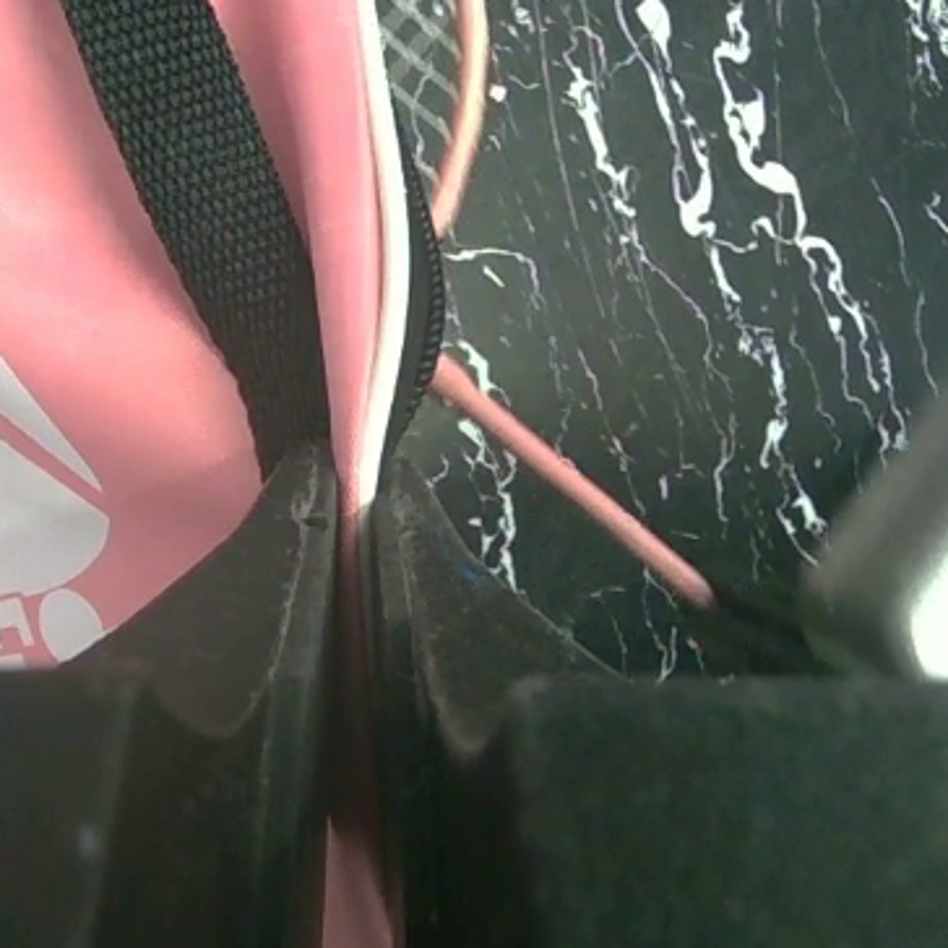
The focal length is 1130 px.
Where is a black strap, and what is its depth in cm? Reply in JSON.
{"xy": [134, 1], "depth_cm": 15.9}
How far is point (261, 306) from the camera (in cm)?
15.2
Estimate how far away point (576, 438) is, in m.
0.422
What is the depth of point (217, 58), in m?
0.155
